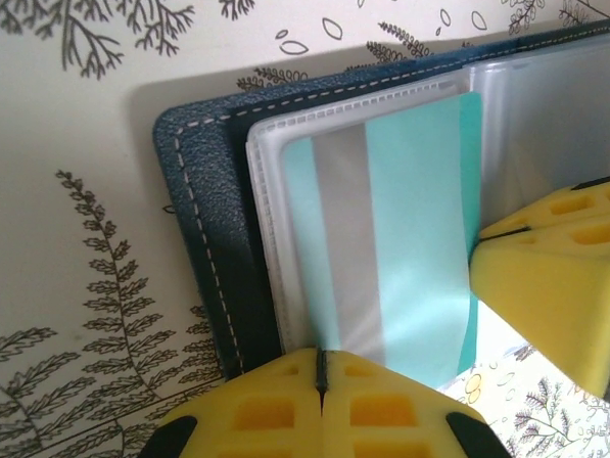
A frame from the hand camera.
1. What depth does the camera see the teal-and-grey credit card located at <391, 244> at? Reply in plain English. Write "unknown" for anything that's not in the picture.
9.4 centimetres, roughly.
